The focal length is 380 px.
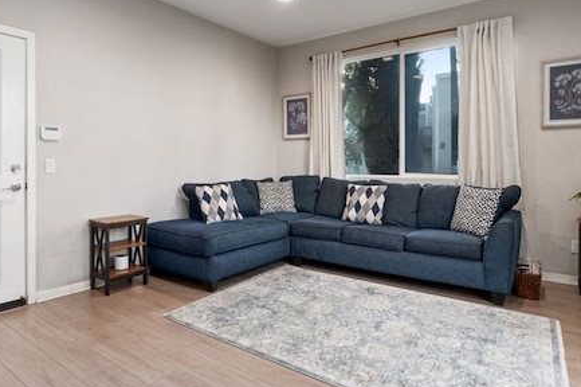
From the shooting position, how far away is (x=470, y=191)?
11.9ft

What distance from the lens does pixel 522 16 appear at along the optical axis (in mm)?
3788

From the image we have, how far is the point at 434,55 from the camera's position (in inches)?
173

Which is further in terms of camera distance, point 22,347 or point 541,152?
point 541,152

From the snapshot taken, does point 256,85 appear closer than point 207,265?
No

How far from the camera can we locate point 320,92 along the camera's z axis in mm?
5059

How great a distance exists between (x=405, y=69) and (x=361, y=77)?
577 millimetres

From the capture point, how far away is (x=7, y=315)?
264 centimetres

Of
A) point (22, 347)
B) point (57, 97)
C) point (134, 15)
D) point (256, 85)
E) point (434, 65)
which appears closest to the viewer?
point (22, 347)

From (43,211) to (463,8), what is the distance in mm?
4494

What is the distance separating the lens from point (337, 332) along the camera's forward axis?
254 cm

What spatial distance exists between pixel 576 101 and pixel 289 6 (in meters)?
2.87

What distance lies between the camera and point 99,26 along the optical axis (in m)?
3.23

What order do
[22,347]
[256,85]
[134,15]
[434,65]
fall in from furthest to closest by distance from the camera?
1. [256,85]
2. [434,65]
3. [134,15]
4. [22,347]

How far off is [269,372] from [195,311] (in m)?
0.98

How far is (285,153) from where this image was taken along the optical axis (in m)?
5.53

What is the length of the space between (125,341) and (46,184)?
150 centimetres

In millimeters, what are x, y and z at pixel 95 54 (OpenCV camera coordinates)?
(-1756, -1251, 3211)

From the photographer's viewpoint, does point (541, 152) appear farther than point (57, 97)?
Yes

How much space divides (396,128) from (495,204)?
161 centimetres

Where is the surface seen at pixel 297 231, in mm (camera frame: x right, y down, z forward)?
(53, 403, 4145)

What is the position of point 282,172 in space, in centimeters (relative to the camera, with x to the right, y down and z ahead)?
(-14, -32, 558)

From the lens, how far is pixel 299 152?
5394 mm
